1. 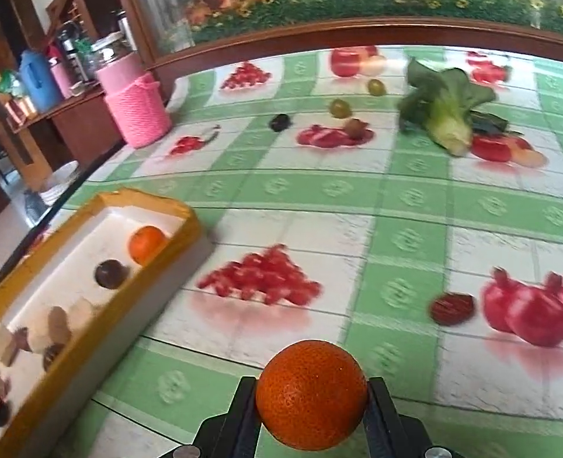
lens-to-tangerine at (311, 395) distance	9.5 centimetres.
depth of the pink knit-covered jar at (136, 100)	47.2 centimetres.
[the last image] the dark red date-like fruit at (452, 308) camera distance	18.5 centimetres.
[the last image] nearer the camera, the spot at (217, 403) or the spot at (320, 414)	The spot at (320, 414).
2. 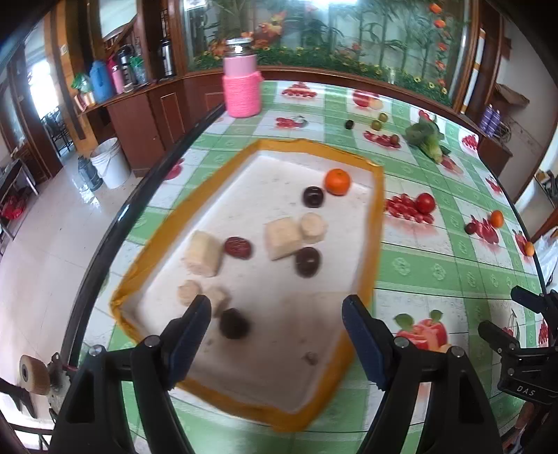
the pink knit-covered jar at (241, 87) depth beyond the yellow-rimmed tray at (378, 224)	16.4 centimetres.
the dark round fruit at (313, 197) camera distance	24.0 centimetres.
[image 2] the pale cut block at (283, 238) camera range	19.3 centimetres.
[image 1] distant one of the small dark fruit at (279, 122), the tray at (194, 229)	The small dark fruit.
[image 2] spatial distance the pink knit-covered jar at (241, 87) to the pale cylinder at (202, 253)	36.2 centimetres.
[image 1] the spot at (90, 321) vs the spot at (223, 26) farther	The spot at (223, 26).
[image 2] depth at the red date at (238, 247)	20.2 centimetres.
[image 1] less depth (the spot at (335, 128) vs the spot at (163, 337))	The spot at (163, 337).
